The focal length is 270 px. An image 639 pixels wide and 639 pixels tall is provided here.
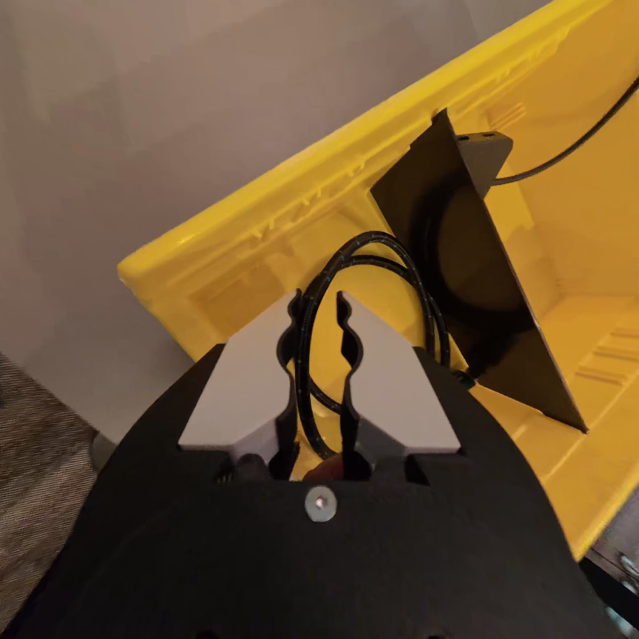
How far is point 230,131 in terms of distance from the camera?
0.545ft

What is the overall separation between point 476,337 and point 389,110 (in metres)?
0.157

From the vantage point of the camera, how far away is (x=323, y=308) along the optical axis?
0.191m

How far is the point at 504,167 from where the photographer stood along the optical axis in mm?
223

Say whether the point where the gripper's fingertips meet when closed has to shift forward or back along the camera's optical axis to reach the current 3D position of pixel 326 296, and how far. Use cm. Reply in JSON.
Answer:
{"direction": "forward", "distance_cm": 3.8}

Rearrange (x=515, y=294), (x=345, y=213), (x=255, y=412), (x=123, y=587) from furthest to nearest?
(x=345, y=213), (x=515, y=294), (x=255, y=412), (x=123, y=587)

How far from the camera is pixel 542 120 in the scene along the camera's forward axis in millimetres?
190

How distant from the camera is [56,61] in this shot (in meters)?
0.139

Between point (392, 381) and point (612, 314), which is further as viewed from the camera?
point (612, 314)

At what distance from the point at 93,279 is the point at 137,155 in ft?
0.245

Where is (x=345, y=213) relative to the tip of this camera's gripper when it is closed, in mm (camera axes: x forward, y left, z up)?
(35, -18, 59)

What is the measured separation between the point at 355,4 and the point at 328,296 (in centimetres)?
19.9

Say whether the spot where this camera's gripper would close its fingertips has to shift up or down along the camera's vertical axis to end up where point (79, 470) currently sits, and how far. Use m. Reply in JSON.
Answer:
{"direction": "down", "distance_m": 0.441}

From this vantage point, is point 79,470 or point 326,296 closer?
point 326,296

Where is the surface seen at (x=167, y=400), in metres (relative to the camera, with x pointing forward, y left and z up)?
(0.073, 0.042, -0.022)

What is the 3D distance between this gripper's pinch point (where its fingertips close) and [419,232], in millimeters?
78

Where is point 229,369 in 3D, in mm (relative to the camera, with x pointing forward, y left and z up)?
(84, 28, -16)

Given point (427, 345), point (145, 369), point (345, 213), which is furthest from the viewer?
point (427, 345)

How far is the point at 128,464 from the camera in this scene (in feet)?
0.193

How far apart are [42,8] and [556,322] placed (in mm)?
399

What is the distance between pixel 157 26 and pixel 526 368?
29.7 centimetres

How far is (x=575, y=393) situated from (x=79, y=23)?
1.199ft

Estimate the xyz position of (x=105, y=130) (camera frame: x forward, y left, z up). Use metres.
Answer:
(0.148, 0.118, 0.104)

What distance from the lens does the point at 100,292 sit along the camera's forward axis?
0.501 feet

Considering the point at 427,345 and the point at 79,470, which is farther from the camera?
the point at 79,470

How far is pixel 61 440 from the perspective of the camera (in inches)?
29.12

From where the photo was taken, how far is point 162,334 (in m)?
0.163
